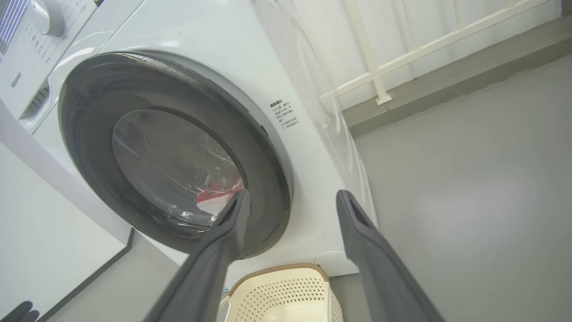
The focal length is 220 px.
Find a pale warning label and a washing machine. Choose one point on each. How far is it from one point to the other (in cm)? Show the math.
Pale warning label: at (283, 110), depth ~ 32.8 cm
Washing machine: at (167, 93), depth ~ 30.8 cm
Gap in the image plane ~ 16.4 cm
Depth gap = 32.8 - 30.8 = 2.0 cm
Straight-line distance = sqrt(gap in the image plane**2 + depth gap**2) = sqrt(16.4**2 + 2.0**2) = 16.5 cm
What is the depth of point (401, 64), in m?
0.904
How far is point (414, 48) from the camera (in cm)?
89.0
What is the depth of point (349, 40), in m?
0.916
